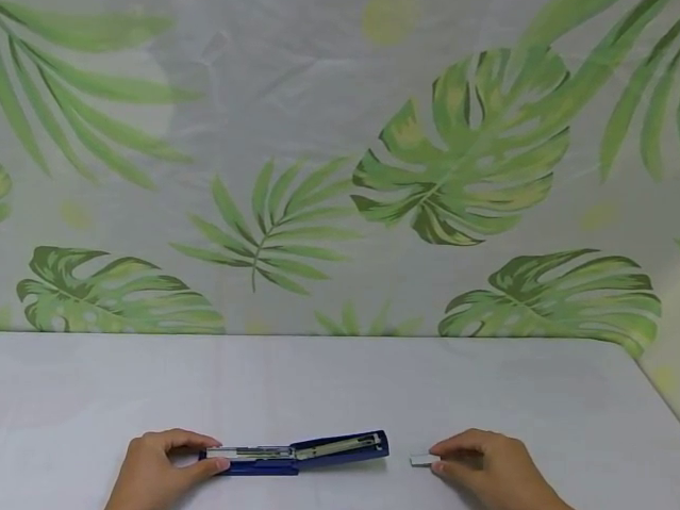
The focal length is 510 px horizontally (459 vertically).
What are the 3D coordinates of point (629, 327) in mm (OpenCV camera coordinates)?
(404, 117, 834)

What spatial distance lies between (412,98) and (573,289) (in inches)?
15.98

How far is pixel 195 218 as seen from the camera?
594 mm

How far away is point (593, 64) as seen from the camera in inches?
21.09

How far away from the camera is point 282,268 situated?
0.680 meters

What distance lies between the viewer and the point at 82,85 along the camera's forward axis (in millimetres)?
478

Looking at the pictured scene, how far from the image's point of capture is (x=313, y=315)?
755 millimetres

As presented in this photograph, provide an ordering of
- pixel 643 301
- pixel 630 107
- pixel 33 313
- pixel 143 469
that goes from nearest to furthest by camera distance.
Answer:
1. pixel 143 469
2. pixel 630 107
3. pixel 33 313
4. pixel 643 301

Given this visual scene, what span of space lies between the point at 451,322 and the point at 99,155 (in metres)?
0.556

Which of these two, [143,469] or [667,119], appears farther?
[667,119]

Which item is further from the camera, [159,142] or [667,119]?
[667,119]

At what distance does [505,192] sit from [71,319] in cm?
62.0

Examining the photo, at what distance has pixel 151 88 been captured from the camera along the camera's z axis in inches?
19.04

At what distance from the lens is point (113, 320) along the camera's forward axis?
2.370 feet

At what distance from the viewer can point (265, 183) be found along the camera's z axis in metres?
0.573

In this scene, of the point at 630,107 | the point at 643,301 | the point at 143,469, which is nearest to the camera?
the point at 143,469

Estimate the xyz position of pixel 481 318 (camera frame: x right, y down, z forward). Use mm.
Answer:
(200, 103, 805)

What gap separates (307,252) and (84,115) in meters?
0.321

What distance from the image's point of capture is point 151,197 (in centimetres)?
57.0

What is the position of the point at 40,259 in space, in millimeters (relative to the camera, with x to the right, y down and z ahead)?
(-404, 5, 636)

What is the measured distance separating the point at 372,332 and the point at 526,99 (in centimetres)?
41.3

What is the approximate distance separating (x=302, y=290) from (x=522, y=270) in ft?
0.939
